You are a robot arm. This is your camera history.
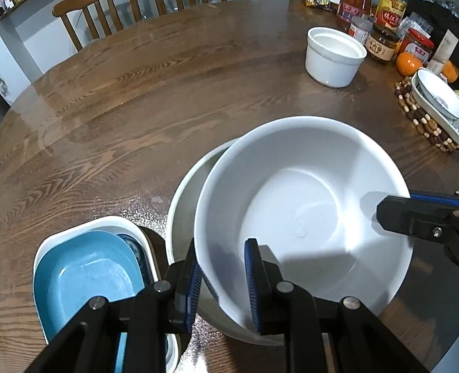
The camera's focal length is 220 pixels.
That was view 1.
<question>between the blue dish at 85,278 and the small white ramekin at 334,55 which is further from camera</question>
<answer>The small white ramekin</answer>
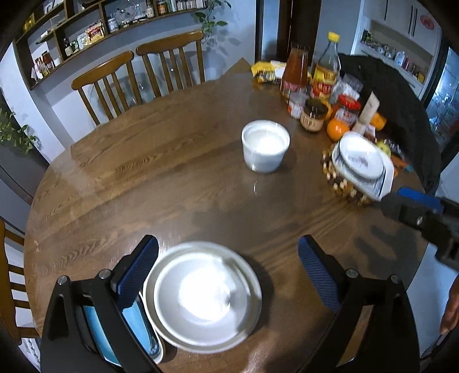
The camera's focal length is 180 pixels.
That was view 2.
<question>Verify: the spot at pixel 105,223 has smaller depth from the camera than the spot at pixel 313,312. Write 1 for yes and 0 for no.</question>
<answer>0</answer>
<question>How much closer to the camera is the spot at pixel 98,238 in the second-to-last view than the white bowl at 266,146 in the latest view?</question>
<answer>15.3 centimeters</answer>
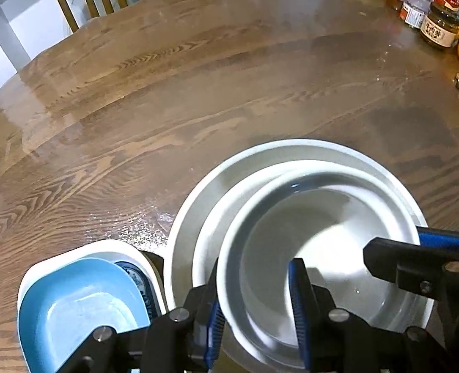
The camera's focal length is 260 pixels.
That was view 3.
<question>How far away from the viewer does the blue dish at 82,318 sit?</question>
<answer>15.1 centimeters</answer>
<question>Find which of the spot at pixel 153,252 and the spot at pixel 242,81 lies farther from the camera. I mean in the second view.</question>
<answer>The spot at pixel 242,81</answer>
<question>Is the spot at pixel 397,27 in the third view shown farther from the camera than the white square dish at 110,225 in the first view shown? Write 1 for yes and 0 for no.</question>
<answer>1</answer>
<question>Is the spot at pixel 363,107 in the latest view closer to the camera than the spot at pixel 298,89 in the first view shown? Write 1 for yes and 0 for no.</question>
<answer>1</answer>
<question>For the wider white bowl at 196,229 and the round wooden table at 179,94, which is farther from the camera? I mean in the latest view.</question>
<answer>The round wooden table</answer>
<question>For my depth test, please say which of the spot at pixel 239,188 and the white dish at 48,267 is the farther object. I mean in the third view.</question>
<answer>The white dish at 48,267</answer>
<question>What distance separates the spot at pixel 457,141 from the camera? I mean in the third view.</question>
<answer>18.6 centimeters</answer>
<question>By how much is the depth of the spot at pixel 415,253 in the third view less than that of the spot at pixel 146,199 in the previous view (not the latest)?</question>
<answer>21.9 centimeters</answer>
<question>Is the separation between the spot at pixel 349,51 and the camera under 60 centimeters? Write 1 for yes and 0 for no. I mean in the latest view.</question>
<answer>1</answer>
